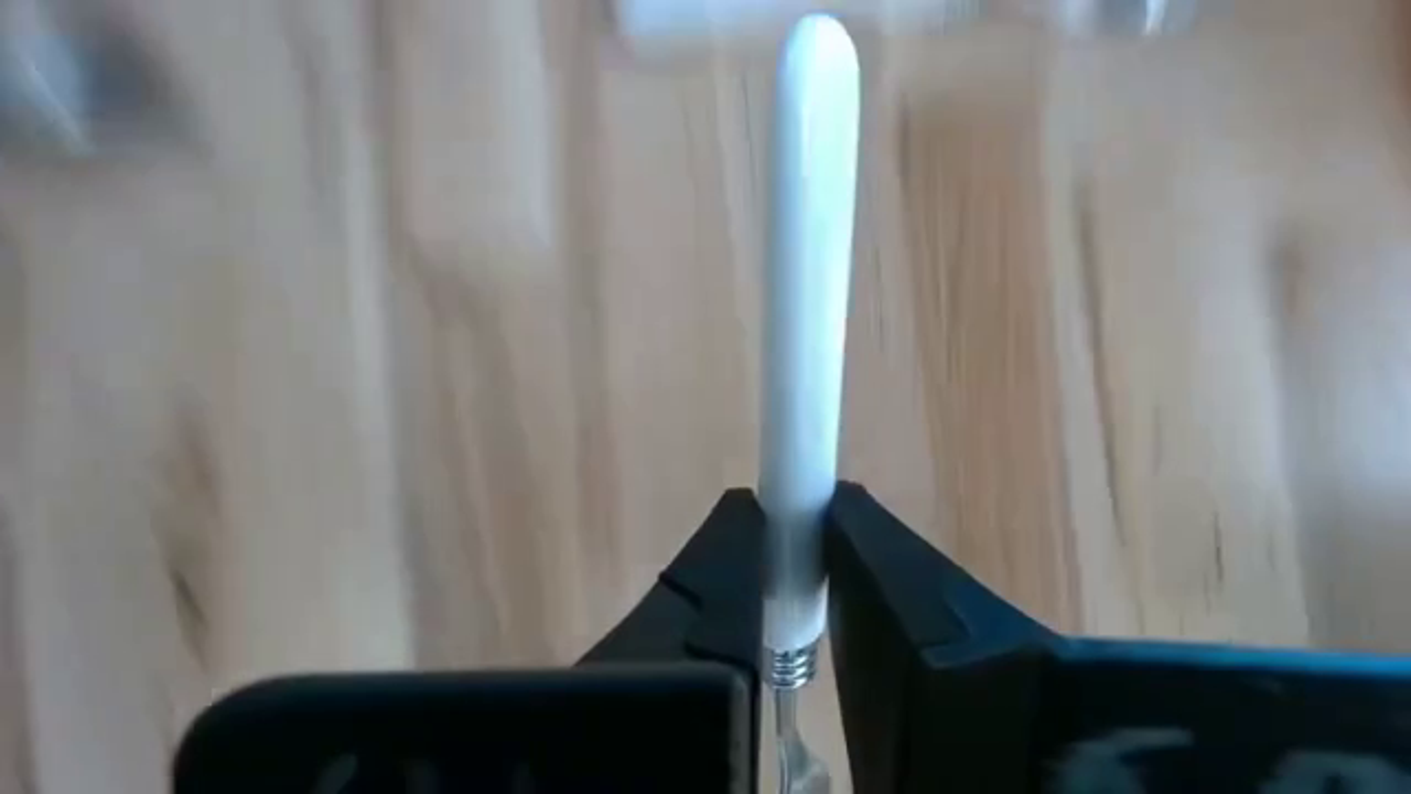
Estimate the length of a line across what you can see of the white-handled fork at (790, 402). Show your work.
True size ≈ 1.0 cm
Endpoints: (763, 401), (840, 405)
Size in the image = √((840 - 763)² + (405 - 401)²) = 77 px
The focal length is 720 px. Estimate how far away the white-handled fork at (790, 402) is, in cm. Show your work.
Depth = focal length · true size / size in the image = 720 · 1.0 / 77 = 9.4 cm
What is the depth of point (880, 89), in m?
0.19
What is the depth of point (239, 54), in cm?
18.1
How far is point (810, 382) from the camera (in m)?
0.09
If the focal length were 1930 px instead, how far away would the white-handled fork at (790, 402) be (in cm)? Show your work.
Depth = focal length · true size / size in the image = 1930 · 1.0 / 77 = 25.1 cm
